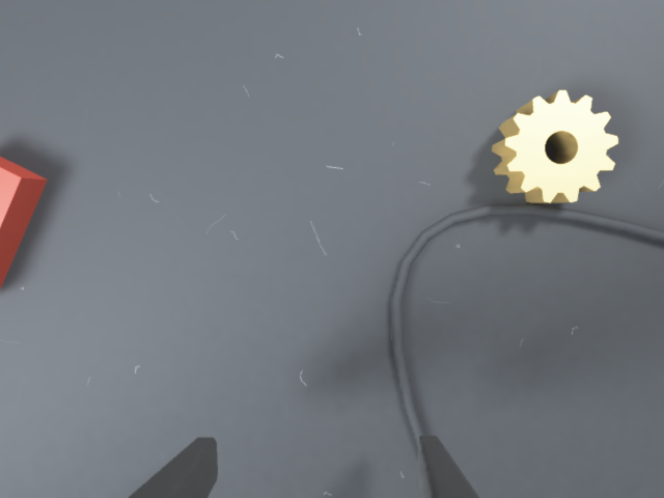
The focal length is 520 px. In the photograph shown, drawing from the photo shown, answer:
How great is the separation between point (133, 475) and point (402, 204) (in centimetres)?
16.0

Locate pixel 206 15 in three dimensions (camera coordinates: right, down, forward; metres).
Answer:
(-0.048, -0.091, 0.207)

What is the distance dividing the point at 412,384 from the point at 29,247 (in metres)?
0.167

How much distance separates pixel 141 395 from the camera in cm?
22.2

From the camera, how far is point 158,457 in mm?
224

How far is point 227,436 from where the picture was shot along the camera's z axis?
0.724 ft

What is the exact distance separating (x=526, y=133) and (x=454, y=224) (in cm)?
4.5

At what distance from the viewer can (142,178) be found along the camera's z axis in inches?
8.44

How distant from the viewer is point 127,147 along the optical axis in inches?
8.42

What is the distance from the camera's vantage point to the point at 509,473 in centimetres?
21.2

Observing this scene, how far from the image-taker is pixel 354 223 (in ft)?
0.685

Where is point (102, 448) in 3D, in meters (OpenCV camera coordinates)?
(-0.097, 0.084, 0.226)

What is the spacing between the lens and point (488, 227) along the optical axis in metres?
0.204

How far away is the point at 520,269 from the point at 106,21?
0.191 meters
